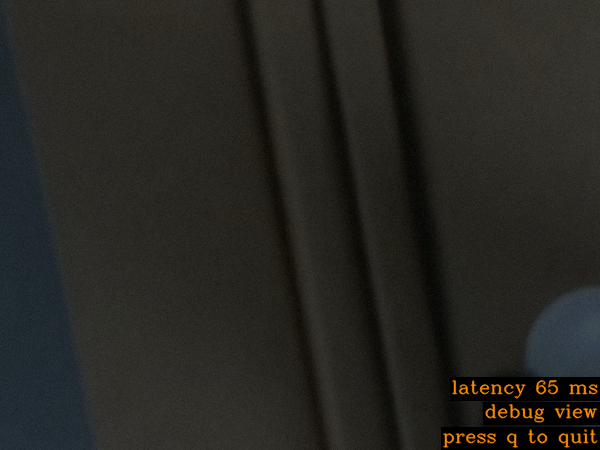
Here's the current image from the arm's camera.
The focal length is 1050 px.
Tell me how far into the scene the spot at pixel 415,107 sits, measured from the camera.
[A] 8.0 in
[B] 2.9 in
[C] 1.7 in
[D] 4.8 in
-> D
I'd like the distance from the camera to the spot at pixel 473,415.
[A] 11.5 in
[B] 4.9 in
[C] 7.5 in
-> B
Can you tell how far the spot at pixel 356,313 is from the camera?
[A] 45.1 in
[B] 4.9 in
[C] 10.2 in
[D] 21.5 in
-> B
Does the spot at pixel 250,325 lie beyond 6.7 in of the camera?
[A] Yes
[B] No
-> B
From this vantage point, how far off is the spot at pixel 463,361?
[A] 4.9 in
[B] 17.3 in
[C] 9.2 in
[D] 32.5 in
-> A
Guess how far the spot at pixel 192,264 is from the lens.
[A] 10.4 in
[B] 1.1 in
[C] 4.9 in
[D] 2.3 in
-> C
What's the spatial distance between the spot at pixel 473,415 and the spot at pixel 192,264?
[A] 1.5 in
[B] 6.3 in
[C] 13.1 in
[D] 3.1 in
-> A
